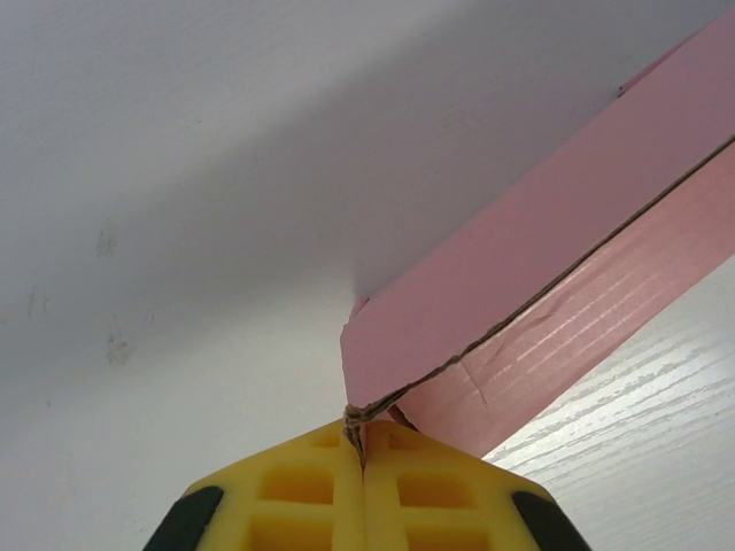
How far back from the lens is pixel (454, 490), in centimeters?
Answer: Its depth is about 7 centimeters.
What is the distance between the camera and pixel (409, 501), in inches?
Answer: Depth: 3 inches.
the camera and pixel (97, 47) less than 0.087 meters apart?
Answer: no
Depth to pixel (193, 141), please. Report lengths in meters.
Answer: 0.21 meters, roughly.
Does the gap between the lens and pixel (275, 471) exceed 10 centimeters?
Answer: no
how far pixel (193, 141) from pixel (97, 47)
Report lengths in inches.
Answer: roughly 3 inches
